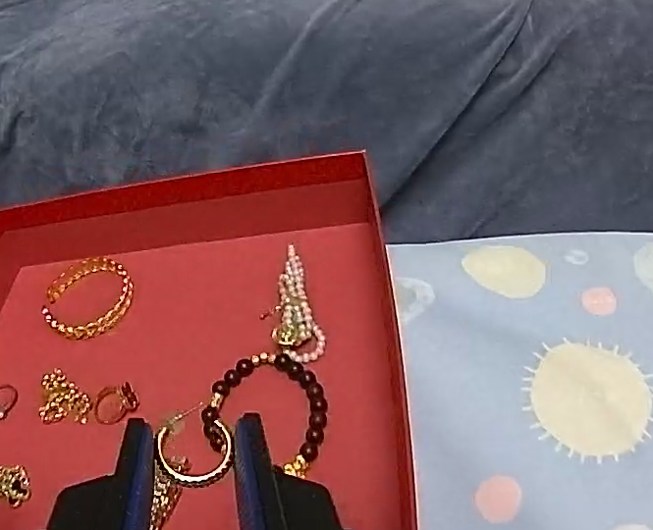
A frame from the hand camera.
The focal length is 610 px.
**Question:** Which is nearer to us in this shot, the point at (294, 344) or the point at (336, 469)?
**Answer:** point at (336, 469)

**Question:** Could you tell me how far apart the point at (70, 444) and the point at (344, 419) really are (centimeters)? Round it. Just the number.
**Answer:** 13

**Question:** how far past the point at (130, 363) is the point at (163, 96), depth-wise
(Unit: centimeters) Round it. Just the number.
**Answer:** 41

